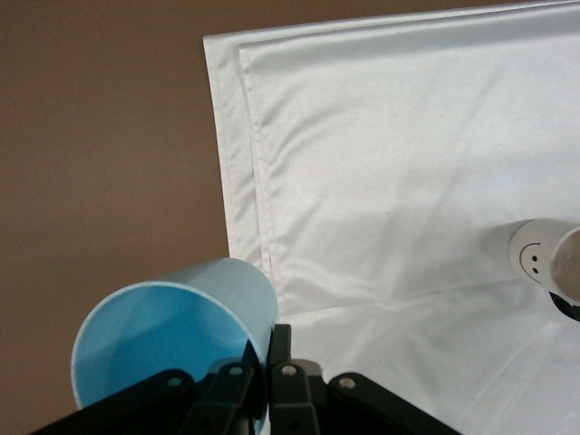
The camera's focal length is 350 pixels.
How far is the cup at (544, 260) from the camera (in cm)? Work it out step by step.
True span ~ 8.4 cm
Opposite edges: (544, 218), (544, 287)
Span in pixels = 287 - 218 = 69 px
Depth = focal length * true span / span in pixels = 350 * 8.4 / 69 = 42.6 cm
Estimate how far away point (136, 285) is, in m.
0.137
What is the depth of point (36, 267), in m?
0.476
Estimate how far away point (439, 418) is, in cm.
51.2
